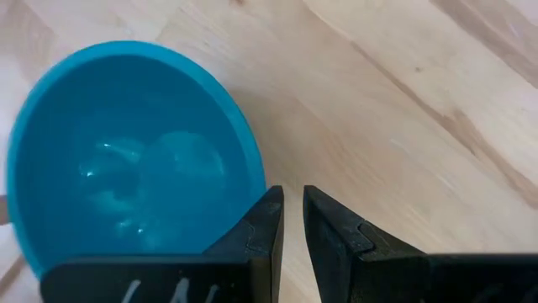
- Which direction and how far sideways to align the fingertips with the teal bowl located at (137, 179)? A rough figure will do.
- It's 0.10m left.
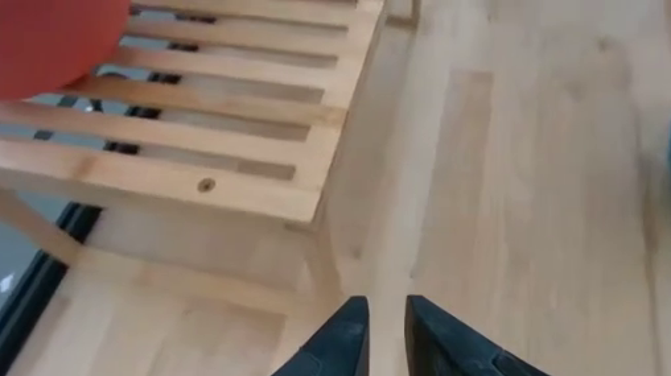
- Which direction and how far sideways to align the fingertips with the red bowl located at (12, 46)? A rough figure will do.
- It's 0.16m left.
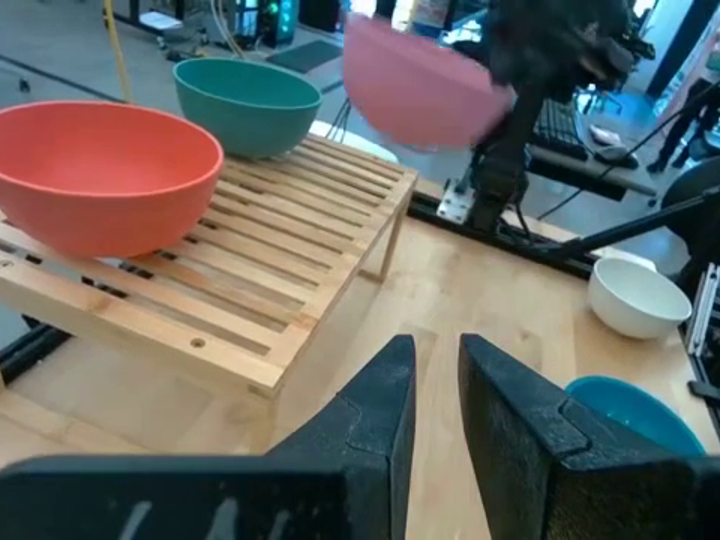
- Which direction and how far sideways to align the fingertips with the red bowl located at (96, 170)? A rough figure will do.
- It's 0.24m left.
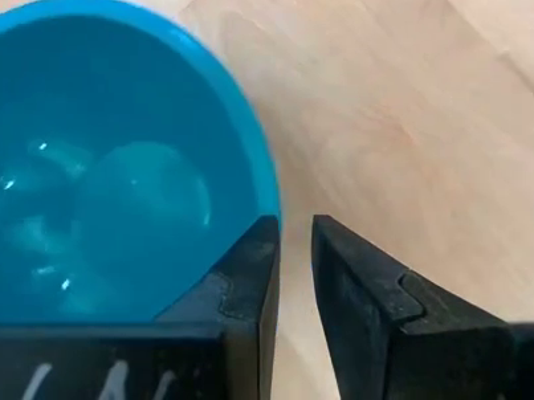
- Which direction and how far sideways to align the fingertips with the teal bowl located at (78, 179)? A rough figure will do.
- It's 0.09m left.
